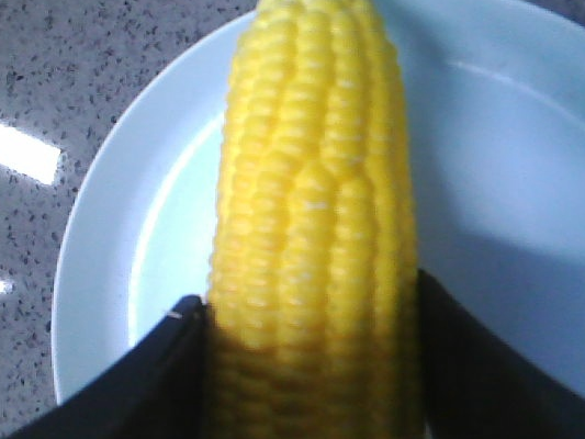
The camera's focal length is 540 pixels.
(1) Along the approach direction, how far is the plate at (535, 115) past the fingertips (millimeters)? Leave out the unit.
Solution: 38
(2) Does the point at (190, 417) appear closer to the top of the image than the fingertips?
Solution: Nope
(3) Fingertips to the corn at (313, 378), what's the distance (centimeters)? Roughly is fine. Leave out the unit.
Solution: 2
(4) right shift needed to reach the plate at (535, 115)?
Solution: Yep
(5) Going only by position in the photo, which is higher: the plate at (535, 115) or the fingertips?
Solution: The plate at (535, 115)
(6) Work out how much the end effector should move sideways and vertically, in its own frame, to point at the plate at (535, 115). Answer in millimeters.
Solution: right: 55 / up: 39
